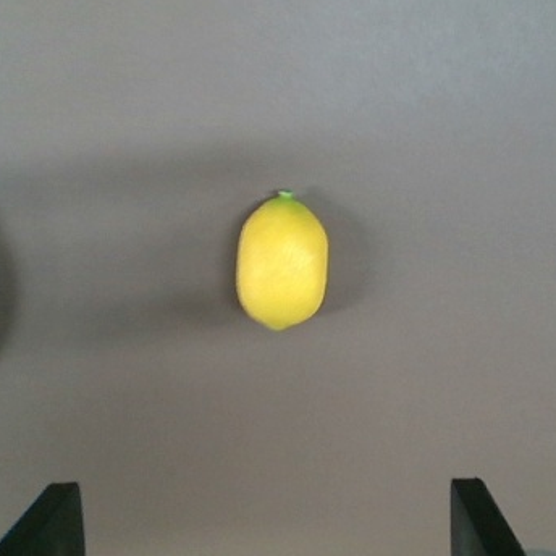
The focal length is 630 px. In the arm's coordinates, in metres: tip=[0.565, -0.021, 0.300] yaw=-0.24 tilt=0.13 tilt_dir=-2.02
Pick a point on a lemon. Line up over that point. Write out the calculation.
Lemon: at (282, 246)
Spot straight below the gripper: (298, 262)
Offset right in the picture ≈ -0.011 m
Offset up in the picture ≈ 0.010 m
Picture right, in the arm's axes = (cos(yaw), sin(yaw)) = (cos(-0.24), sin(-0.24)) = (0.971, -0.238)
Picture up, in the arm's axes = (-sin(yaw), cos(yaw)) = (0.238, 0.971)
Move = offset right × picture right + offset up × picture up = -0.011 × (0.971, -0.238) + 0.010 × (0.238, 0.971) = (-0.008, 0.012) m
Target = tip + move = (0.565, -0.021) + (-0.008, 0.012) = (0.557, -0.009) m
Distance to move = √((-0.008)² + 0.012²) = 0.014 m
Already lined up (within 0.02 m)? 0.014 < 0.02, so yes
